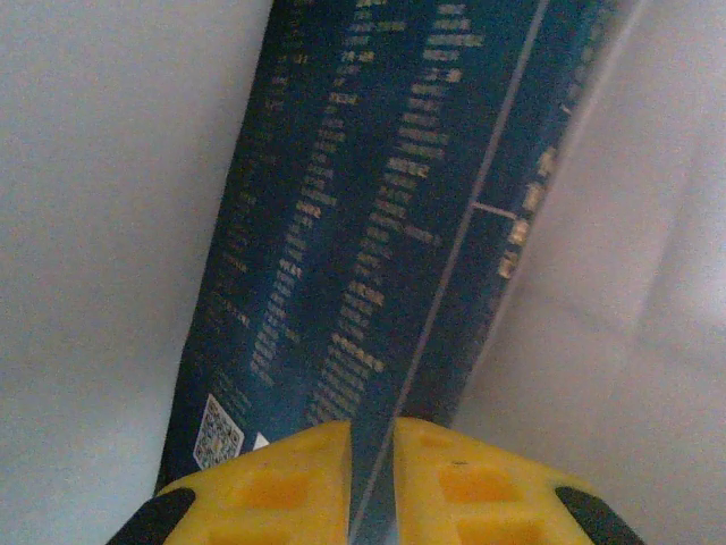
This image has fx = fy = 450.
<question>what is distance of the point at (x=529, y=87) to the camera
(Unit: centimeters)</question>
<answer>6.9</answer>
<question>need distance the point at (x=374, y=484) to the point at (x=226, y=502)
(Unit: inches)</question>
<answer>1.3</answer>
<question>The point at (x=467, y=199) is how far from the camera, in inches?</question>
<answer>2.9</answer>
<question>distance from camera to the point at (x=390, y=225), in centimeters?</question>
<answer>8.4</answer>
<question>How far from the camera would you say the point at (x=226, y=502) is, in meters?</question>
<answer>0.062</answer>
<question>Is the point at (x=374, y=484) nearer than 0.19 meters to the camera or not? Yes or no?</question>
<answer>Yes.</answer>
